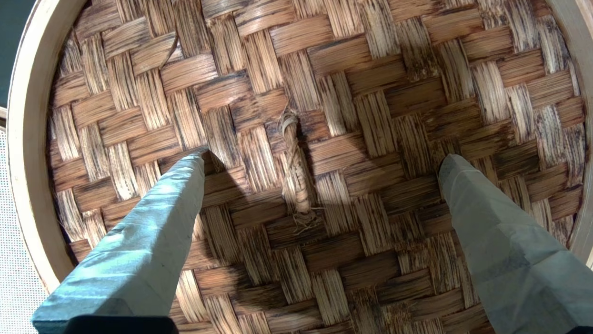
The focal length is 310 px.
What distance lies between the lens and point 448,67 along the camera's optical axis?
0.409 ft

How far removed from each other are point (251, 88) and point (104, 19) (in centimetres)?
7.4

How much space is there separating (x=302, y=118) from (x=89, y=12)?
0.11 m

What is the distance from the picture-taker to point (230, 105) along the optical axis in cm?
13.1

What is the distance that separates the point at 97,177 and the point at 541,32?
205 millimetres

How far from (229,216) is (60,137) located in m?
0.09

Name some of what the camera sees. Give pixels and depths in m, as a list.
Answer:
- twisted fibre handle [296,170]: 0.130 m

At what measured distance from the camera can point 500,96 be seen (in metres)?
0.13

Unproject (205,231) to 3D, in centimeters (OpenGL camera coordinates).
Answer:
(-4.0, -2.9, -13.6)

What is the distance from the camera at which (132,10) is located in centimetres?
13.4

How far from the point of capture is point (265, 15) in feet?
0.42

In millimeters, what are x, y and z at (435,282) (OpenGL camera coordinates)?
(60, -51, -133)

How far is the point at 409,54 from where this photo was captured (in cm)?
12.5

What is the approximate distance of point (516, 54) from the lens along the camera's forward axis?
126 millimetres

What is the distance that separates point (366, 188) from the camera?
5.06 inches
